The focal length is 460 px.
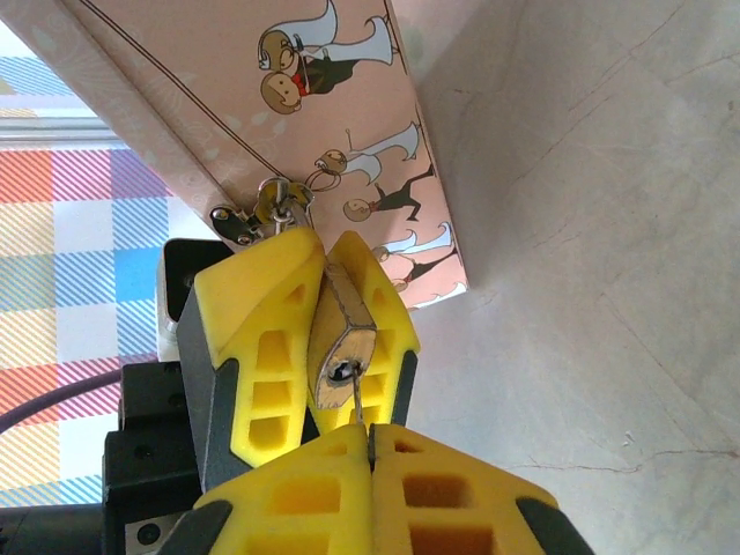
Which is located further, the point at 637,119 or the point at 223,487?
the point at 637,119

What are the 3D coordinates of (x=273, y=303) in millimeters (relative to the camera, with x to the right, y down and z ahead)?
(-22, 6, 110)

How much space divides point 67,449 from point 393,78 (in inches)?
30.66

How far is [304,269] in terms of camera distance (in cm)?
11.1

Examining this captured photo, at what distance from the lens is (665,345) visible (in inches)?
5.31

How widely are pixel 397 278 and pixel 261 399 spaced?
0.109 m

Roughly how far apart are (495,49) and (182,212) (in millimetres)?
683

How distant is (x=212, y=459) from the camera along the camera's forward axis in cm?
11.1

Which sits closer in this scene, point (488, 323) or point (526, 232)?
point (526, 232)

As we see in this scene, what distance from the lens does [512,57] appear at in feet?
0.645

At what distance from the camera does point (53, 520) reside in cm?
17.5

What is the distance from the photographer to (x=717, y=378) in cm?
12.0

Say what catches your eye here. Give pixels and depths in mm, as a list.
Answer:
- padlock (338, 347): 107 mm
- pink box (231, 69): 125 mm
- key (359, 407): 114 mm

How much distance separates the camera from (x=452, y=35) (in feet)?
0.816

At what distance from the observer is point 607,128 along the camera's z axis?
0.149 m

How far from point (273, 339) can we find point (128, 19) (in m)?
0.088

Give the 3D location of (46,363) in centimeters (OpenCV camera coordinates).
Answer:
(-49.0, 13.0, 69.4)

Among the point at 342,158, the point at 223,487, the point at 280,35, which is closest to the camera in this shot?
the point at 223,487
